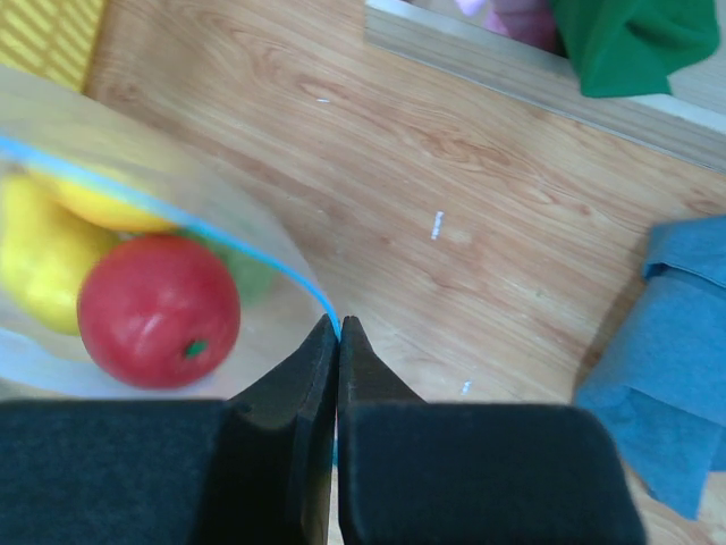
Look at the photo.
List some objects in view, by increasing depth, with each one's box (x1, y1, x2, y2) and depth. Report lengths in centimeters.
- blue cloth: [575, 217, 726, 519]; 31.8 cm
- yellow plastic basket: [0, 0, 107, 92]; 34.4 cm
- green cloth: [550, 0, 719, 98]; 35.0 cm

